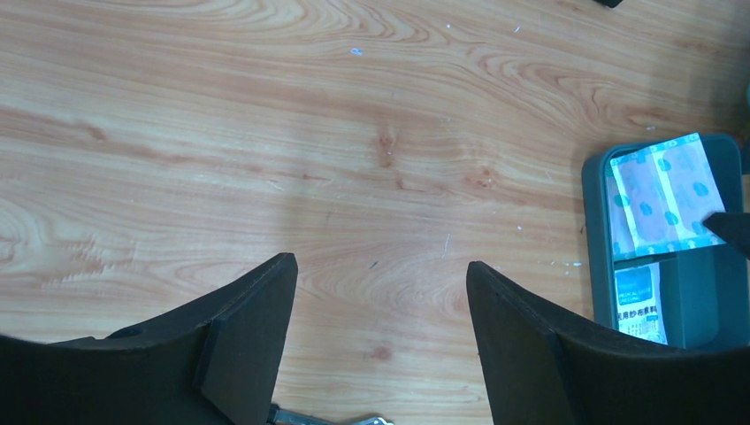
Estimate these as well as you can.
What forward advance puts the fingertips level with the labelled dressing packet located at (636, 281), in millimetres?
103 millimetres
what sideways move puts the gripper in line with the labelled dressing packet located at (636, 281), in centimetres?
right: 23.6 centimetres
